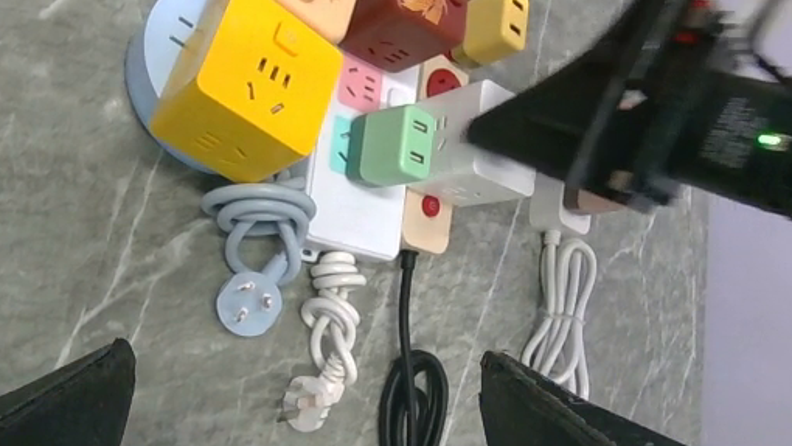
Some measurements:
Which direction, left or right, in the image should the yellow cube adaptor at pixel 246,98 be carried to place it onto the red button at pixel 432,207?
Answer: right
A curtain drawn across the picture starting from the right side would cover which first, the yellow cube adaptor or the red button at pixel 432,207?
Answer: the red button
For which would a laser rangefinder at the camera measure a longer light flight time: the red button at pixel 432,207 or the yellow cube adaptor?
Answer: the red button
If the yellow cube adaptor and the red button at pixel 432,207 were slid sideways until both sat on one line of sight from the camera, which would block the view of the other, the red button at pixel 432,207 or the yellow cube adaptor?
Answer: the yellow cube adaptor
